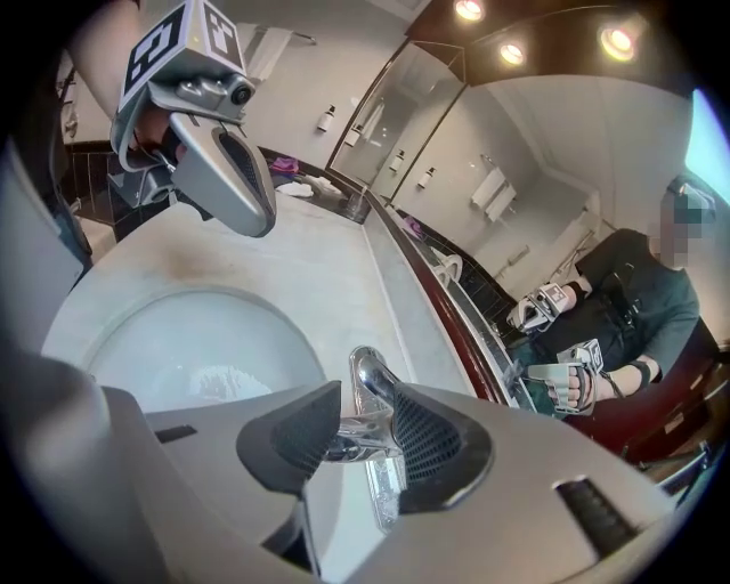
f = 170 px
is the camera less than 60 inches away from the surface at <332, 142>
a: Yes
b: No
a
If I'm looking through this camera, how far away is the surface at <378, 179>?
a: 14.9 inches
b: 77.2 inches
c: 44.6 inches
d: 25.8 inches
c
Distance from camera to the surface at <366, 222>: does it exceed 50 inches?
a: No
b: Yes
a
